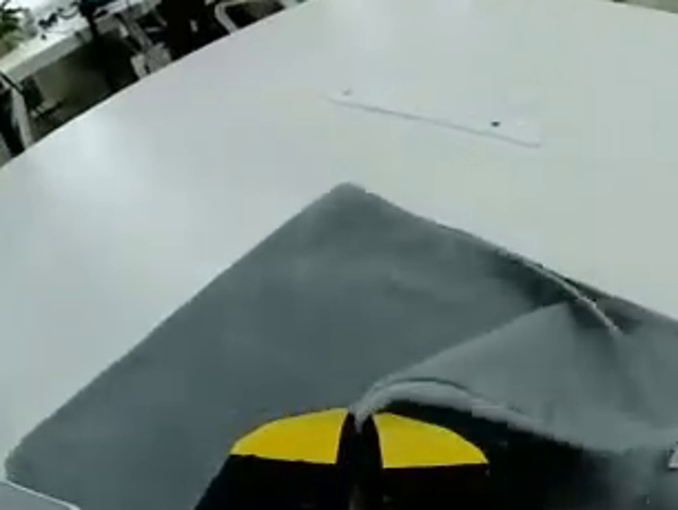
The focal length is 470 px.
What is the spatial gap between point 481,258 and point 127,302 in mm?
274

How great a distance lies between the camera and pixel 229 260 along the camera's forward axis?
0.370 metres

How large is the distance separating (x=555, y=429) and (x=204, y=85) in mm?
687

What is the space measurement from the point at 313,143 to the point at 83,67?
204.2 cm

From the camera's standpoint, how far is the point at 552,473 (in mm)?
194

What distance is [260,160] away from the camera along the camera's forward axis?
1.568 feet

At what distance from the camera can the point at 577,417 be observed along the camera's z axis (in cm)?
20.3

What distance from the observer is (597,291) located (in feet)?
0.862

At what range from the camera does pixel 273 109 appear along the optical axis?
567 mm

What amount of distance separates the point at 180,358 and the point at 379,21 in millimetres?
715

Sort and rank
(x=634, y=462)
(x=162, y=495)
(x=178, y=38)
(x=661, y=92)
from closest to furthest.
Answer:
(x=634, y=462), (x=162, y=495), (x=661, y=92), (x=178, y=38)

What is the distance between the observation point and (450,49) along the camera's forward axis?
61.2 cm

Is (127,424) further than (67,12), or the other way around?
(67,12)

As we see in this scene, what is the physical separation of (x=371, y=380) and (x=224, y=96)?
520 millimetres

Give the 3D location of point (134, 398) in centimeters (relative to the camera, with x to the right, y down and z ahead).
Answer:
(-13.3, 9.7, 27.7)

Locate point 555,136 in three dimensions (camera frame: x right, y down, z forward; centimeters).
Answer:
(21.0, -11.0, 40.8)

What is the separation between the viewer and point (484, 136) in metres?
0.432

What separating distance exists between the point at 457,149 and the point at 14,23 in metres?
3.071

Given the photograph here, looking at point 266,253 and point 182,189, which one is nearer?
point 266,253

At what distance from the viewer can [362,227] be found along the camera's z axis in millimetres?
350

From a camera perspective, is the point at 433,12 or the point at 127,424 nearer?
the point at 127,424

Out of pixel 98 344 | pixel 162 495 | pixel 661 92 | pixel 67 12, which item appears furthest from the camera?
pixel 67 12

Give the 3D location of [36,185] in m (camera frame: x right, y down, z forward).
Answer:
(-0.433, -0.085, 0.564)
